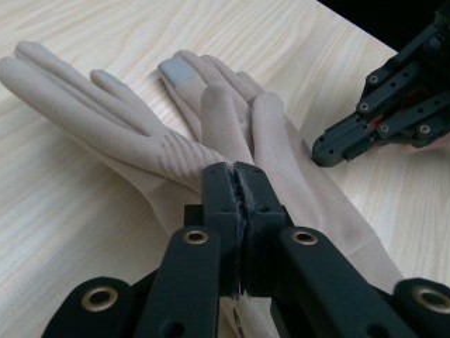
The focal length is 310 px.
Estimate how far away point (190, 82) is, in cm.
23.2
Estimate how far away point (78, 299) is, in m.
0.055
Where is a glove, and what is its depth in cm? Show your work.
Position in the image: (322, 207)
Opposite edges: (170, 59), (379, 239)
Size in the image = sqrt((379 - 170)**2 + (239 - 59)**2) = 276 px
Real size ~ 20.4 cm
Distance = focal length * real size / size in the image = 310 * 20.4 / 276 = 22.9 cm
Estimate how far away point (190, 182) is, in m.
0.131
